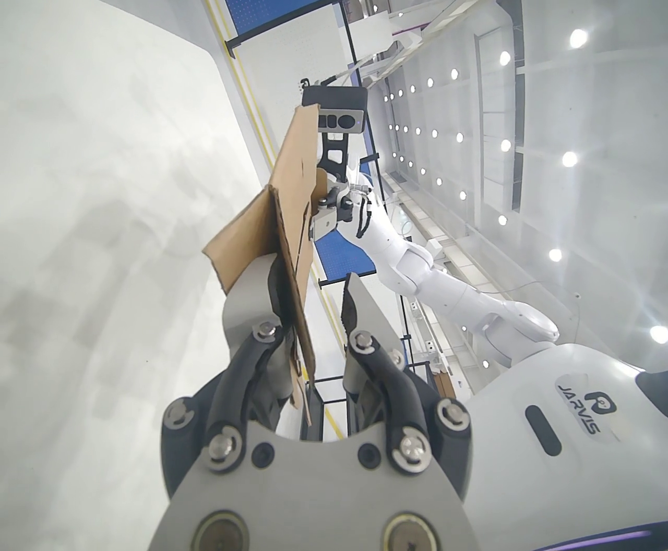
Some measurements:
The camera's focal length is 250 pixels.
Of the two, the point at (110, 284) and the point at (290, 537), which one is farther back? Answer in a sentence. That would be the point at (110, 284).
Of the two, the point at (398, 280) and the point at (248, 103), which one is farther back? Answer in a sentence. That would be the point at (248, 103).
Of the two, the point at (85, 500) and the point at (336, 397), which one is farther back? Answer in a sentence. That would be the point at (336, 397).
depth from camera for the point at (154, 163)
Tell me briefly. About 280 mm.
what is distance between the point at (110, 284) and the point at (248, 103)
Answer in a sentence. They're about 2987 mm apart.
